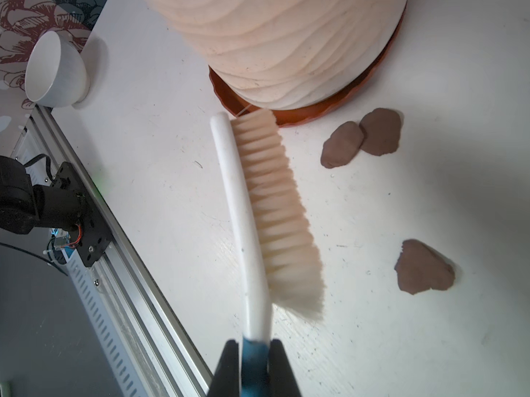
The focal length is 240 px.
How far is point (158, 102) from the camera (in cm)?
37.8
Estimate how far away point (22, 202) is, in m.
0.326
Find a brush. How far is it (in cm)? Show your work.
Location: (274, 240)
Endpoints: (241, 273), (321, 266)
Size in pixels = √((321 − 241)² + (273 − 266)²) = 80 px
True size ≈ 2.8 cm
Depth = focal length × true size ÷ size in pixels = 240 × 2.8 ÷ 80 = 8.4 cm
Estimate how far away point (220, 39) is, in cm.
16.2
